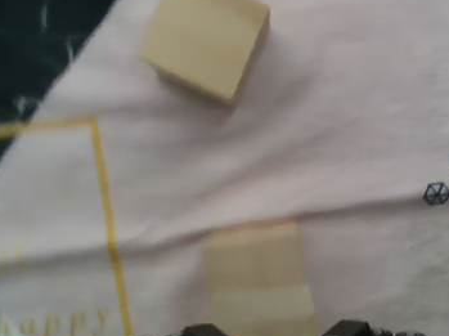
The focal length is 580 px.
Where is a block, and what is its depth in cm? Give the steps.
Location: (207, 31)
Opposite edges: (155, 13), (254, 58)
Apparent size = √((254 − 155)² + (58 − 13)²) = 109 px
Physical size ≈ 6.3 cm
Depth = focal length × physical size / apparent size = 580 × 6.3 / 109 = 33.5 cm
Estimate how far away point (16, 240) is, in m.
0.401
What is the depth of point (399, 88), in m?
0.403
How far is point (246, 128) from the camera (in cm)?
40.2
